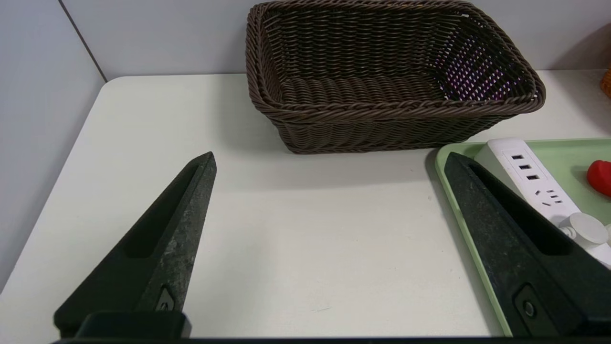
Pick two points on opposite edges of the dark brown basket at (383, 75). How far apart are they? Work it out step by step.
Actual size ~ 29.6 cm
Opposite edges: (247, 76), (537, 76)
Size in the image = 537 - 247 = 290 px
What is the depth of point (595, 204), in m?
0.338
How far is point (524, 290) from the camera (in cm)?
7.6
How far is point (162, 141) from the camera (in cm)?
37.9
